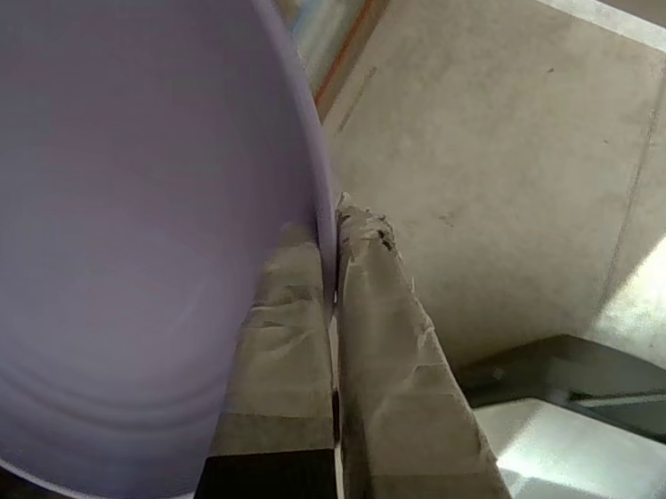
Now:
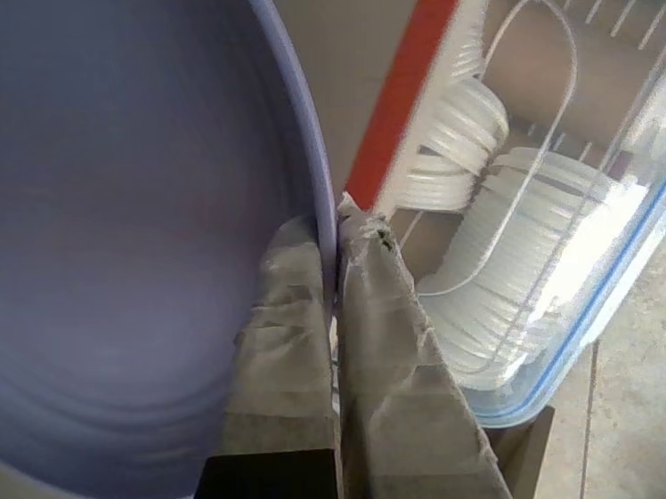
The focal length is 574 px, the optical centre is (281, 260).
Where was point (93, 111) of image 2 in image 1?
out of view
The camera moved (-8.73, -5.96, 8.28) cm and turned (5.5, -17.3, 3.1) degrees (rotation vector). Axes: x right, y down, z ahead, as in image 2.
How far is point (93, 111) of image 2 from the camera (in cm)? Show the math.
Same point in image 1: out of view, so can't triangulate
Estimated depth ≈ 14.5 cm
